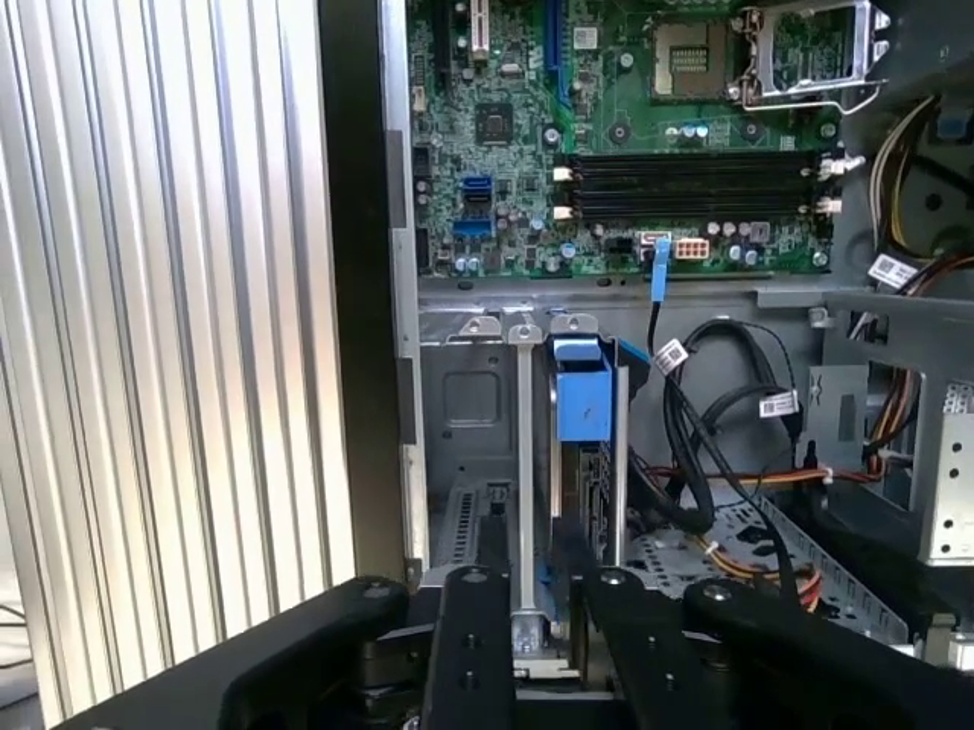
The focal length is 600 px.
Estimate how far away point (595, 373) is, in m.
0.22
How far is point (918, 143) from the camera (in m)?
0.34
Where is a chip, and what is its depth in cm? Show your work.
Pixel: (492, 117)
Opposite edges: (494, 102), (494, 145)
Size in the image = 145 - 102 = 43 px
Physical size ~ 2.3 cm
Distance = focal length * physical size / size in the image = 600 * 2.3 / 43 = 32.1 cm
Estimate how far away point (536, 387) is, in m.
0.24
